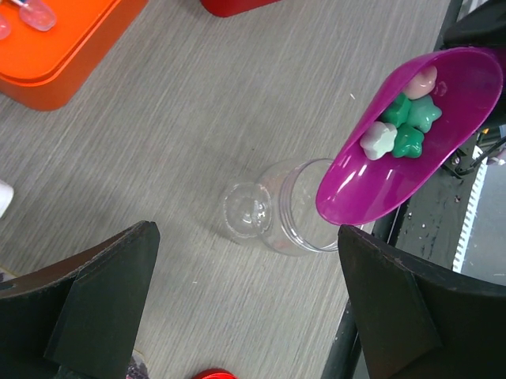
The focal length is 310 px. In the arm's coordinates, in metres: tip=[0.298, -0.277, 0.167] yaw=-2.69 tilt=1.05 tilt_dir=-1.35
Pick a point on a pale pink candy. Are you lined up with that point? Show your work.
Pale pink candy: at (422, 83)
Spot straight below the gripper: (186, 230)
Offset right in the image ≈ 0.101 m
Offset up in the image ≈ 0.084 m
Image right, in the arm's axes = (cos(yaw), sin(yaw)) = (cos(-2.69), sin(-2.69)) = (-0.900, -0.436)
Image up, in the arm's axes = (-sin(yaw), cos(yaw)) = (0.436, -0.900)
Move = offset right * image right + offset up * image up = 0.101 * (-0.900, -0.436) + 0.084 * (0.436, -0.900) = (-0.054, -0.120) m
Goal = tip + move = (0.298, -0.277) + (-0.054, -0.120) = (0.244, -0.397) m
Distance to move = sqrt((-0.054)^2 + (-0.120)^2) = 0.132 m
Lined up (within 0.02 m)? 0.132 >= 0.02, so no
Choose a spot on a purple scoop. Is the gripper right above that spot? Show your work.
Purple scoop: at (360, 189)
Spot straight below the gripper: (186, 230)
Offset right in the image ≈ 0.079 m
Offset up in the image ≈ 0.025 m
Image right, in the arm's axes = (cos(yaw), sin(yaw)) = (cos(-2.69), sin(-2.69)) = (-0.900, -0.436)
Image up, in the arm's axes = (-sin(yaw), cos(yaw)) = (0.436, -0.900)
Move = offset right * image right + offset up * image up = 0.079 * (-0.900, -0.436) + 0.025 * (0.436, -0.900) = (-0.060, -0.057) m
Goal = tip + move = (0.298, -0.277) + (-0.060, -0.057) = (0.238, -0.334) m
Distance to move = sqrt((-0.060)^2 + (-0.057)^2) = 0.083 m
Lined up (within 0.02 m)? 0.083 >= 0.02, so no
